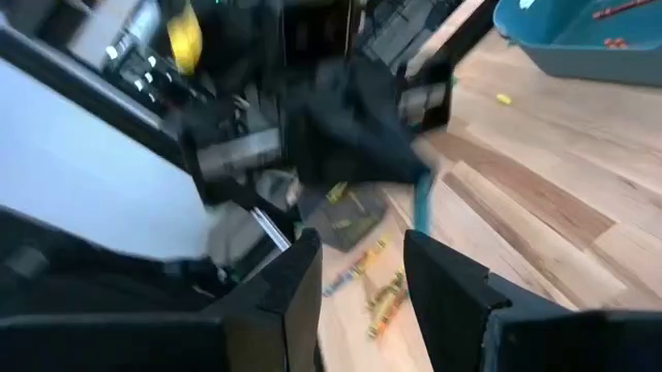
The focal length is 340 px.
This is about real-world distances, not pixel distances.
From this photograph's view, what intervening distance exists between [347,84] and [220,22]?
0.103 metres

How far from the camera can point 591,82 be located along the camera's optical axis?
1.447 ft

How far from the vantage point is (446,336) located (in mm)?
76

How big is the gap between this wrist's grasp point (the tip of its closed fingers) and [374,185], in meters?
0.068

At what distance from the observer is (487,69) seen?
610mm

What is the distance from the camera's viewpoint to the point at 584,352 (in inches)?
1.55

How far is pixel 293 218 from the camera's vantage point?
2.594 feet

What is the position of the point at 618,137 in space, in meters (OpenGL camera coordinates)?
(0.320, 0.056, -0.378)

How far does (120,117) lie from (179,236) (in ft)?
9.900

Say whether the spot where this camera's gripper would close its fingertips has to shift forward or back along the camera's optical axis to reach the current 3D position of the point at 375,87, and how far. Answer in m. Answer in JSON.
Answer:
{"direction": "forward", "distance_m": 0.084}

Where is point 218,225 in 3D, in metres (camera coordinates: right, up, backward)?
(-1.279, -0.424, -3.621)

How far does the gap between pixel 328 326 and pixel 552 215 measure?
14.35 inches

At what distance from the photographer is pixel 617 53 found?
0.359 metres

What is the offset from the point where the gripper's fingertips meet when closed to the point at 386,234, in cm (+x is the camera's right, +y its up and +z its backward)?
(7.3, -6.2, -45.8)

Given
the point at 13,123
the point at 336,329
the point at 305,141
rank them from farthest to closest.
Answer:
the point at 13,123 → the point at 336,329 → the point at 305,141

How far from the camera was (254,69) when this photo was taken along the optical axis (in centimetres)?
24.4

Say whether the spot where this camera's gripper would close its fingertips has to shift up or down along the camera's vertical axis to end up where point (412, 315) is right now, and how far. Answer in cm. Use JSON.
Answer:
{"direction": "down", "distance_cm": 15.3}

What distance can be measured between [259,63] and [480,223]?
35.1 centimetres

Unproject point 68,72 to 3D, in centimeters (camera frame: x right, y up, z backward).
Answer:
(-44.9, 19.1, -55.4)

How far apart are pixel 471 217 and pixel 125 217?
3304 millimetres

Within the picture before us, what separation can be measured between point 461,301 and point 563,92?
0.516 metres

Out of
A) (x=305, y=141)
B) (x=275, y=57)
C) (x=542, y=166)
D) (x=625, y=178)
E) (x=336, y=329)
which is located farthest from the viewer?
(x=336, y=329)

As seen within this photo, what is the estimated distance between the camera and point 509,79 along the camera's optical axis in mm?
557

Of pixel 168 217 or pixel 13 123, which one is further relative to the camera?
pixel 168 217

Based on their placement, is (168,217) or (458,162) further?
(168,217)

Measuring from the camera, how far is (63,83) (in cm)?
54.9

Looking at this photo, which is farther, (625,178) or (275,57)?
(625,178)
